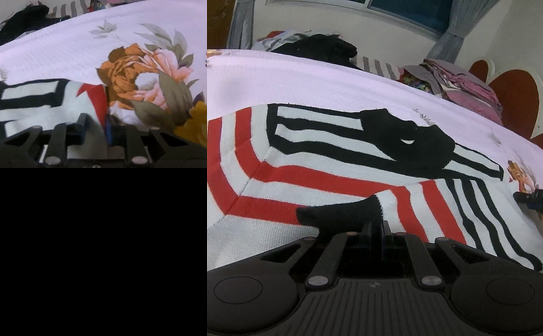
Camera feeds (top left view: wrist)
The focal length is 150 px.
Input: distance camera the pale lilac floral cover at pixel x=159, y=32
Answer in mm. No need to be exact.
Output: The depth is 237 millimeters.
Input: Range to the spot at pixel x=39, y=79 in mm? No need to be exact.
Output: The spot at pixel x=39, y=79 sits about 208 millimeters away.
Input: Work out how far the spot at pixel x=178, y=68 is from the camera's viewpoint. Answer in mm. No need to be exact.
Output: Looks like 181 millimeters.
